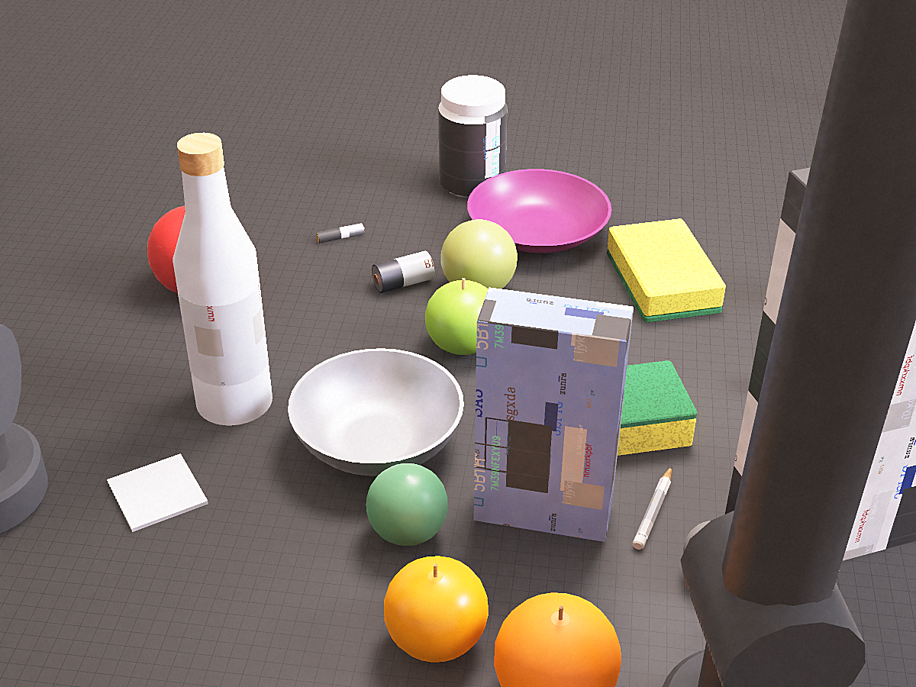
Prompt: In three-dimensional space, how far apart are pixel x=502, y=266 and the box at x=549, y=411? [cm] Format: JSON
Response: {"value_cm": 27.9}

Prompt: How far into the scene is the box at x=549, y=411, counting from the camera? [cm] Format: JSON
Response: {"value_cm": 83.7}

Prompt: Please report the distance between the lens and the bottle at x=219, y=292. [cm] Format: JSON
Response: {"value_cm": 91.7}

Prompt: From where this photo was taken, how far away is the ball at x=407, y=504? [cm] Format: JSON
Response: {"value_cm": 86.0}

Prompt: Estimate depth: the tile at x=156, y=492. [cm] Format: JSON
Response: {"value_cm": 93.2}

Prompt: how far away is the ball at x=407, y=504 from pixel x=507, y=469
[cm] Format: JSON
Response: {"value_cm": 7.4}

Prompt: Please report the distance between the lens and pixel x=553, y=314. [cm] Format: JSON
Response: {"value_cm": 80.9}

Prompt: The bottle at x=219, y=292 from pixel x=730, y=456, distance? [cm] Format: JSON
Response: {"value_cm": 39.9}

